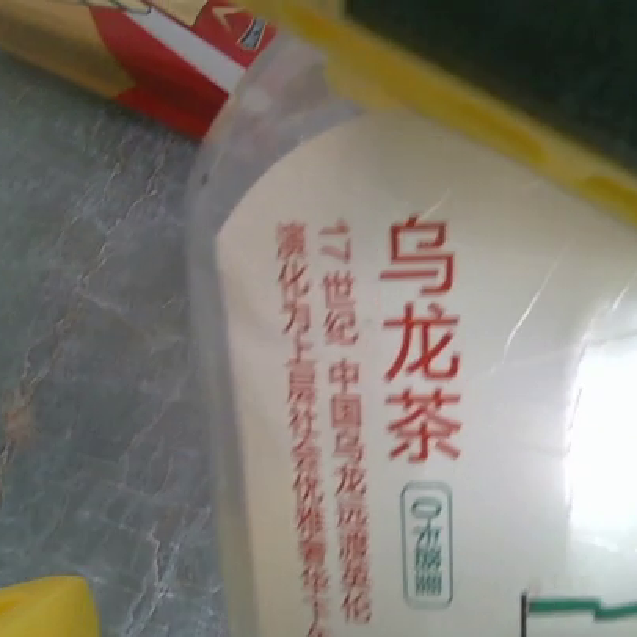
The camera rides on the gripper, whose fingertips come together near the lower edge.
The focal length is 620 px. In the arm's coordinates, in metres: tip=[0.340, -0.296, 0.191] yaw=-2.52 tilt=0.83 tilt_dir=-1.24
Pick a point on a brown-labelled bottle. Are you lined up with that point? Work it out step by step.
Brown-labelled bottle: at (504, 408)
Spot straight below the gripper: (259, 599)
Gap right in the image ≈ -0.001 m
Gap up in the image ≈ 0.018 m
Image right, in the arm's axes = (cos(yaw), sin(yaw)) = (cos(-2.52), sin(-2.52)) = (-0.813, -0.582)
Image up, in the arm's axes = (-sin(yaw), cos(yaw)) = (0.582, -0.813)
Move = gap right · image right + gap up · image up = -0.001 · (-0.813, -0.582) + 0.018 · (0.582, -0.813) = (0.011, -0.014) m
Goal = tip + move = (0.340, -0.296) + (0.011, -0.014) = (0.351, -0.310) m
Distance to move = √(0.011² + (-0.014)²) = 0.018 m
Lined up (within 0.02 m)? 0.018 < 0.02, so yes
